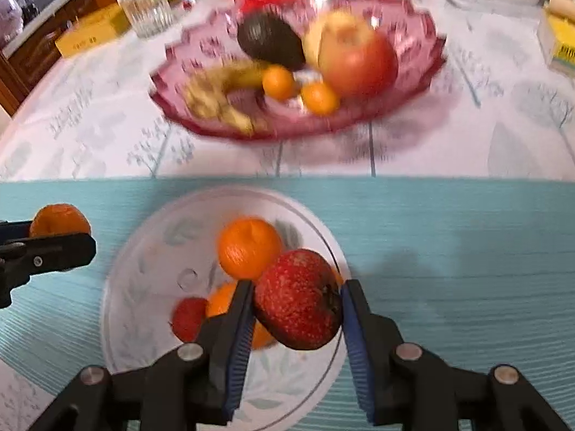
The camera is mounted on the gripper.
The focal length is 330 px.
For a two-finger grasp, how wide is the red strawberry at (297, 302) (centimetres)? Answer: around 3.3 centimetres
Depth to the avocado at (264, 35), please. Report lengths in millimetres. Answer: around 316 millimetres
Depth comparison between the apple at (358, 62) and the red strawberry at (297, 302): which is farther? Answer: the apple
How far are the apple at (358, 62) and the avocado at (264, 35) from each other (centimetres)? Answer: around 13.0 centimetres
